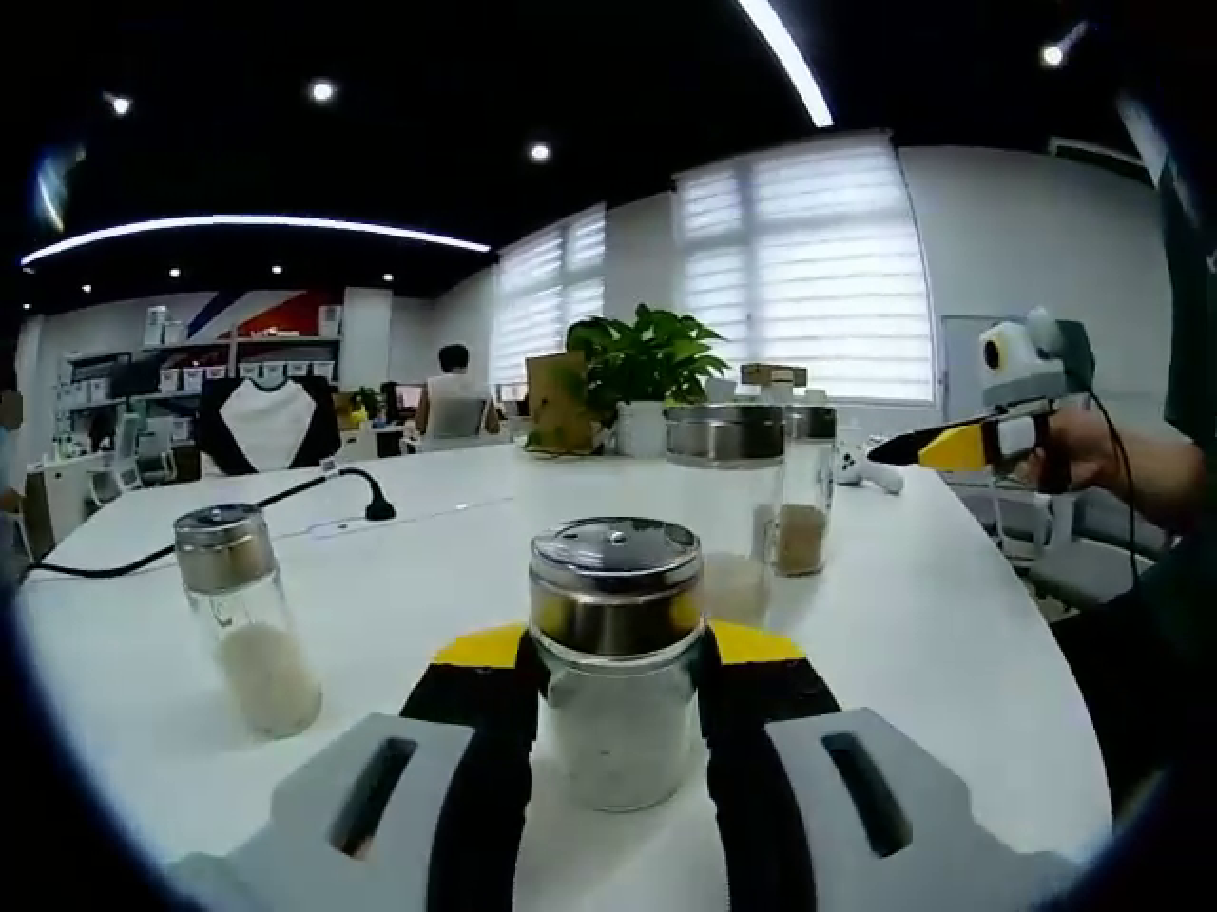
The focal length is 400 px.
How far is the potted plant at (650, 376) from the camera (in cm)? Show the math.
Real size ≈ 31.2 cm
Endpoints: (587, 399), (714, 355)
Apparent size = sqrt((714 - 587)^2 + (399 - 355)^2) = 134 px
Distance = focal length * real size / apparent size = 400 * 31.2 / 134 = 93.1 cm
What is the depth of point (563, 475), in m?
0.683
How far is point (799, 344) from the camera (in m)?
2.174
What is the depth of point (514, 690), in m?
0.077
